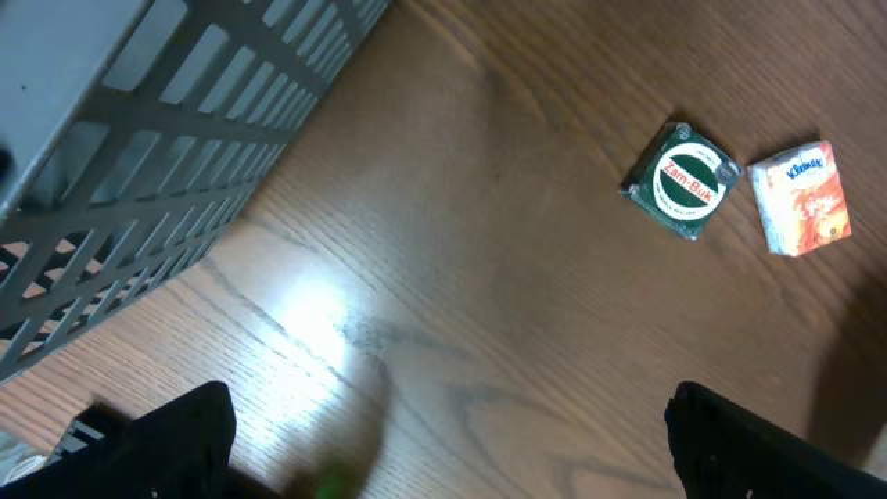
In this image, the depth of the orange tissue pack is roughly 32 cm.
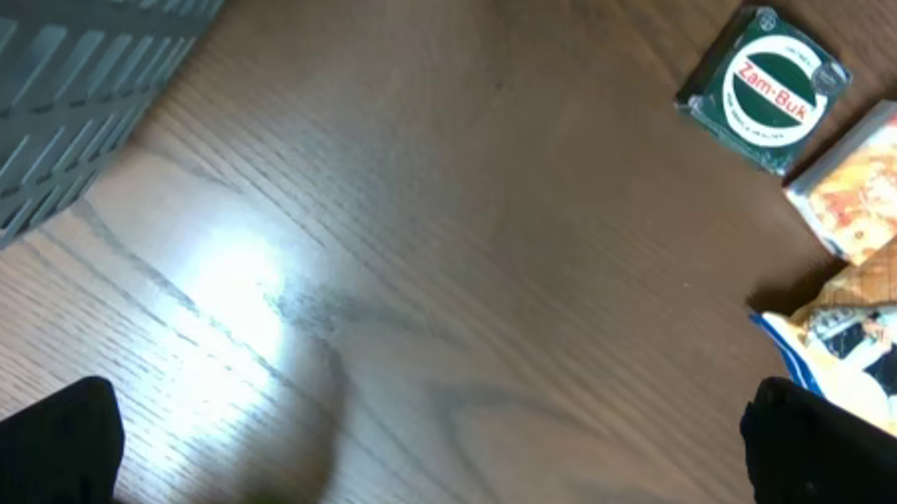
In this image, the depth of the small green tin is roughly 32 cm.
